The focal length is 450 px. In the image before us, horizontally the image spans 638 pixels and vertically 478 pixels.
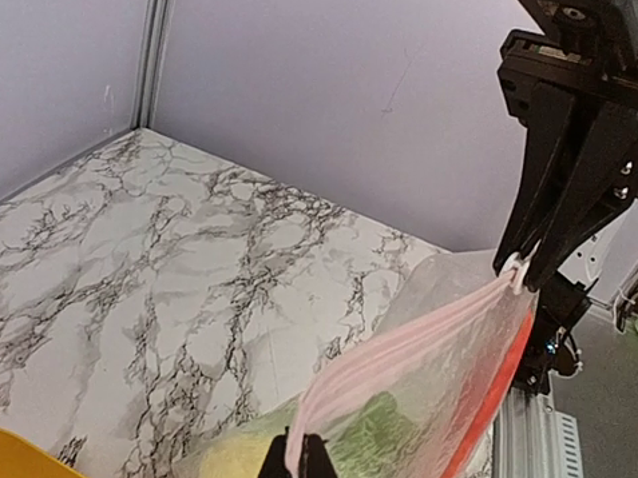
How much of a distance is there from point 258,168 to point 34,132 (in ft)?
1.350

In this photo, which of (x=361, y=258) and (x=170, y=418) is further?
(x=361, y=258)

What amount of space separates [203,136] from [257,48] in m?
0.207

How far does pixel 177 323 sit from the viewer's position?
47.4 cm

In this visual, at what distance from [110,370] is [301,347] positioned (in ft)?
0.688

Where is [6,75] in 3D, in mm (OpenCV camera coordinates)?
(-412, -214, 469)

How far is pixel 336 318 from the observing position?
1.823 ft

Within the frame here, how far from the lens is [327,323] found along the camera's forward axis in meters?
0.543

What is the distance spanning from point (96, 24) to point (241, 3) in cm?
24.6

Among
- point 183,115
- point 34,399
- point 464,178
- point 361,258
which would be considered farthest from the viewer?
point 183,115

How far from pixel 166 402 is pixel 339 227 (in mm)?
415

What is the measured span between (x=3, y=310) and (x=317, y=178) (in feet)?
1.852

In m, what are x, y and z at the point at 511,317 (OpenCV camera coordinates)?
(0.074, 0.031, 0.163)

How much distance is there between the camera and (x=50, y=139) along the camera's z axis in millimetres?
609

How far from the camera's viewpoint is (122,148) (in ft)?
2.399

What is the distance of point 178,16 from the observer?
2.376ft

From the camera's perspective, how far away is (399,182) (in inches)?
30.44

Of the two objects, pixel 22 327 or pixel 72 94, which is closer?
pixel 22 327

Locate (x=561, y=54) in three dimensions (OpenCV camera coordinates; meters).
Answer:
(0.105, -0.078, 0.164)

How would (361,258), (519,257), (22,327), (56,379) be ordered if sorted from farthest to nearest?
(361,258), (22,327), (56,379), (519,257)

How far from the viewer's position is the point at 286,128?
78.1 centimetres

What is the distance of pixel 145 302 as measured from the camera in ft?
1.581

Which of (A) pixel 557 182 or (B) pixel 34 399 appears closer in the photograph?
(A) pixel 557 182
